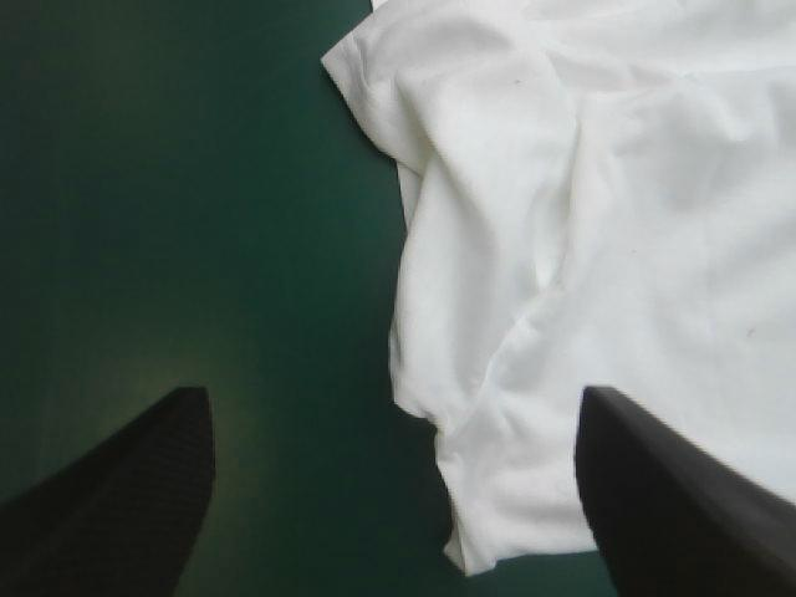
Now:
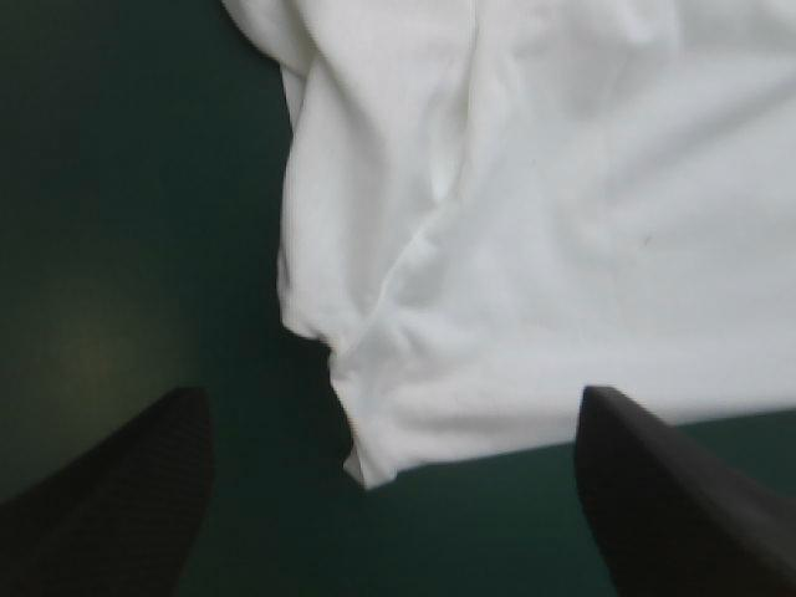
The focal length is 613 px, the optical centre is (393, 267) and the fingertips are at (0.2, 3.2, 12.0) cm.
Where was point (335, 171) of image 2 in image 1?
[446, 258]
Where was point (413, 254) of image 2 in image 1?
[516, 339]
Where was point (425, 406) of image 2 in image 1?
[526, 493]
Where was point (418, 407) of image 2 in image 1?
[519, 494]
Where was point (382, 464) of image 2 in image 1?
[483, 552]
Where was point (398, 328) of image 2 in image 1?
[501, 411]
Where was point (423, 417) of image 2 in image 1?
[523, 504]
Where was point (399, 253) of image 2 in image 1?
[503, 337]
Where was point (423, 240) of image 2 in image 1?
[526, 326]
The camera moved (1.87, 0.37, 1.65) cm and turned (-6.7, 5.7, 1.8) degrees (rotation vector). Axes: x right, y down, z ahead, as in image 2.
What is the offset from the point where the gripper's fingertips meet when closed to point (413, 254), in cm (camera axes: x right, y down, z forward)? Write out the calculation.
Match in image 1: (516, 339)
Lens distortion: small
Corrected for the turn = (516, 339) rotated by (6.7, -5.7, -1.8) degrees = (454, 264)
Shift in x = 454 - 413 = 41 px
Pixels from centre = 454 - 393 = 61 px
Depth = (focal length × move right - pixels from centre × move ahead) / shift = (613 × 1.87 - 61 × 1.65) / 41 = (1146.31 - 100.65) / 41 = 1045.66 / 41 = 25.5 cm
Right of the camera = (x - centre x) × depth / focal length = (413 - 393) × 25.5 / 613 = 0.8 cm
Down from the camera = (y - centre y) × depth / focal length = (254 - 267) × 25.5 / 613 = -0.5 cm
Offset = (right, down, depth) - fingertips = (0.8, -0.5, 25.5) - (0.2, 3.2, 12.0) = (0.6, -3.7, 13.5) cm
Would the fingertips close on that exact spot? no
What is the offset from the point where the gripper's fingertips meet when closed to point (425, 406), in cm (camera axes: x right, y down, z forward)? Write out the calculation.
Match in image 1: (526, 493)
Lens distortion: small
Corrected for the turn = (526, 493) rotated by (6.7, -5.7, -1.8) degrees = (465, 409)
Shift in x = 465 - 425 = 40 px
Pixels from centre = 465 - 393 = 72 px
Depth = (focal length × move right - pixels from centre × move ahead) / shift = (613 × 1.87 - 72 × 1.65) / 40 = (1146.31 - 118.8) / 40 = 1027.51 / 40 = 25.7 cm
Right of the camera = (x - centre x) × depth / focal length = (425 - 393) × 25.7 / 613 = 1.3 cm
Down from the camera = (y - centre y) × depth / focal length = (406 - 267) × 25.7 / 613 = 5.8 cm
Offset = (right, down, depth) - fingertips = (1.3, 5.8, 25.7) - (0.2, 3.2, 12.0) = (1.1, 2.6, 13.7) cm
Would the fingertips close on that exact spot? no
